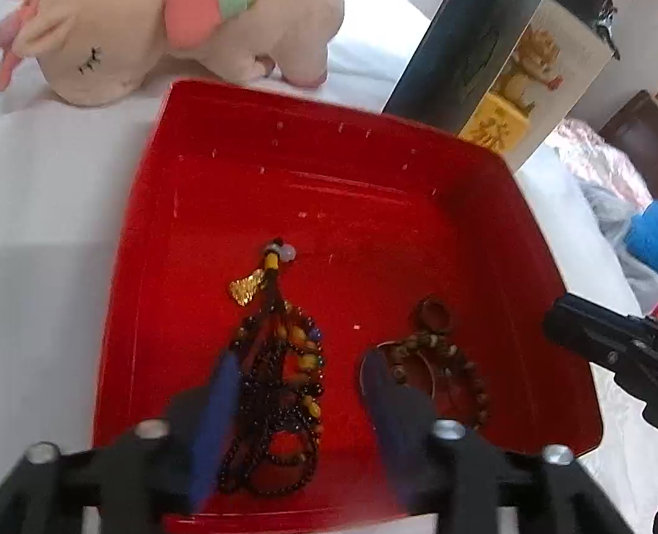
The camera depth at the surface at [131, 294] is 15.7 cm.
In the depth comparison of the surface at [252, 55] and the red tray seen at [533, 257], the closer one is the red tray seen at [533, 257].
Of the surface at [526, 15] and the surface at [373, 72], the more distant from the viewpoint is the surface at [373, 72].
Between the red tray seen at [533, 257] and the surface at [526, 15], the distance is 18.5 cm.
